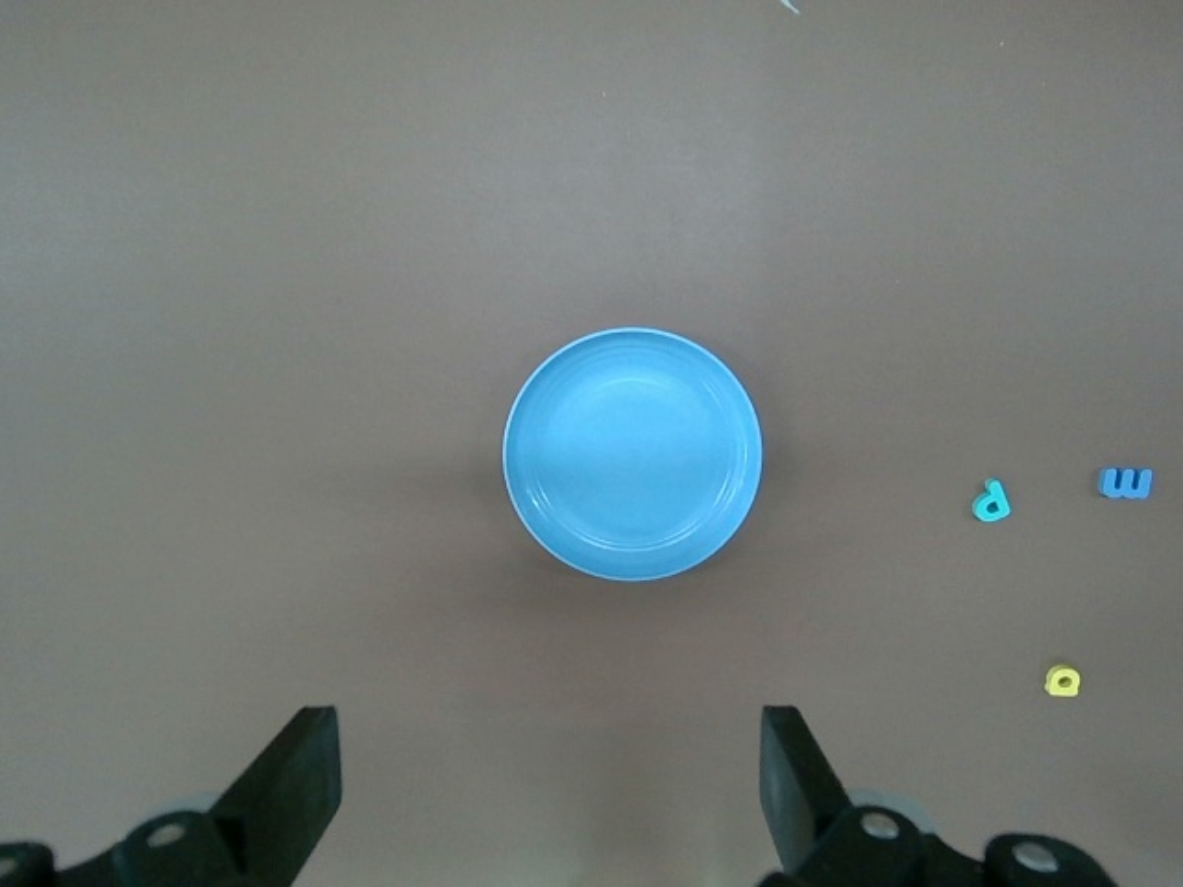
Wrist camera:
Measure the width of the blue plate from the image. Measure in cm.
19.5
